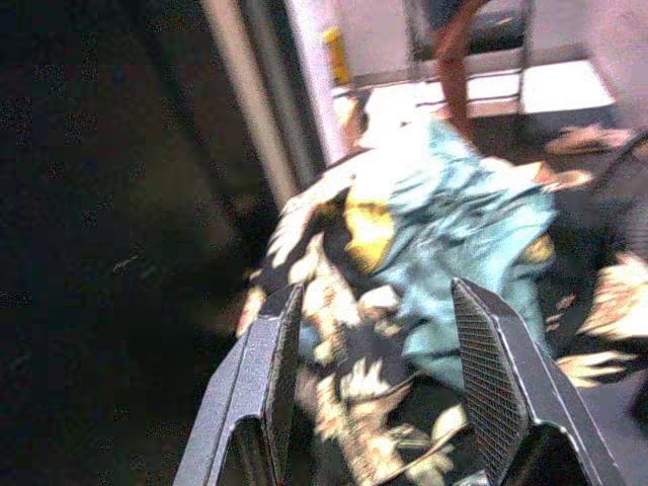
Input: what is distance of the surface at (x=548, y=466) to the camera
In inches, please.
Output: 2.6 inches
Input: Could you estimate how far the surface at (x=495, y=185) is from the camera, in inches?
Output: 14.2 inches
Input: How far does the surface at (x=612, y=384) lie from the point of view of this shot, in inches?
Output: 12.2 inches
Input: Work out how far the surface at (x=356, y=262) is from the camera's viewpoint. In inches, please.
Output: 13.6 inches
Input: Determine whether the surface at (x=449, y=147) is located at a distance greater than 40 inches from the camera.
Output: no
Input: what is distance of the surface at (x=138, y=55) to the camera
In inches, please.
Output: 11.7 inches
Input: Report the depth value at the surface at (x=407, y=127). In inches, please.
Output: 16.9 inches
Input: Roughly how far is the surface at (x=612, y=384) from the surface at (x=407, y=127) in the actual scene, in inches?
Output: 11.2 inches
